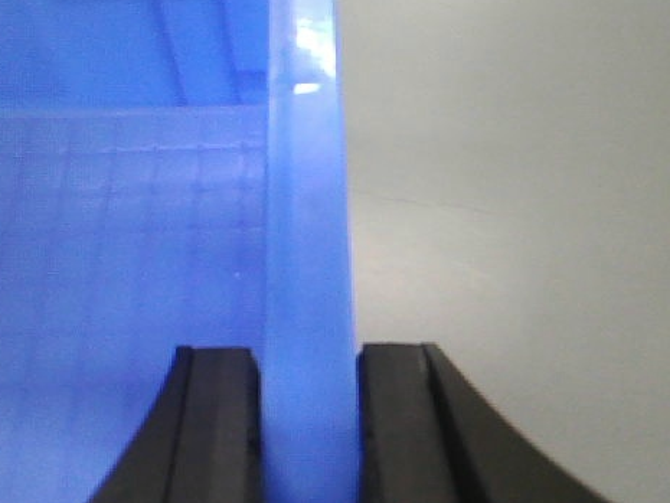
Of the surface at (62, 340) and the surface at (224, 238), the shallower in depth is the surface at (62, 340).
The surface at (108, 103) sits 30 centimeters from the camera.
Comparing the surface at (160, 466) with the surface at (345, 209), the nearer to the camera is the surface at (160, 466).
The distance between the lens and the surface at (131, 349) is 28 centimeters.
